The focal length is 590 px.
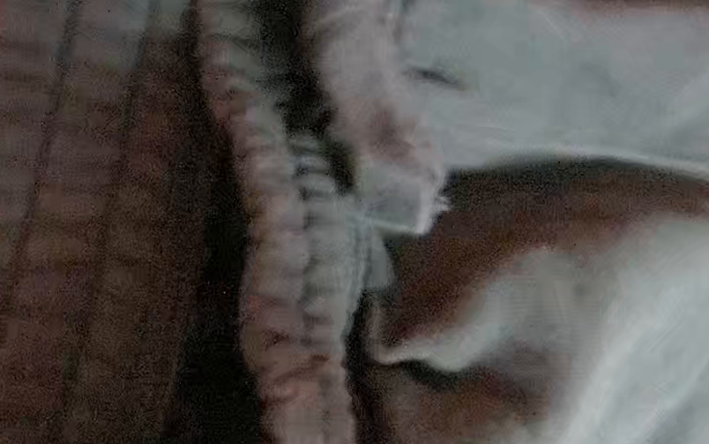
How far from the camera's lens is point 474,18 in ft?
0.472

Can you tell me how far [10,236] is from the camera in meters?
0.104

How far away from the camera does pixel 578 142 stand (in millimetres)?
177

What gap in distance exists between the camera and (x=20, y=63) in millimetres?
103

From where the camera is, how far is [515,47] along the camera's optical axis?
0.153 metres

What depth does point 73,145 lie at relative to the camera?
0.110 metres

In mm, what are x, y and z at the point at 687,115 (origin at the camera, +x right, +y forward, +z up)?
(91, 207, 28)

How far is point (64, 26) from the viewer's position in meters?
0.107

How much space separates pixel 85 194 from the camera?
0.368 ft

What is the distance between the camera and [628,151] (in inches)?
7.58
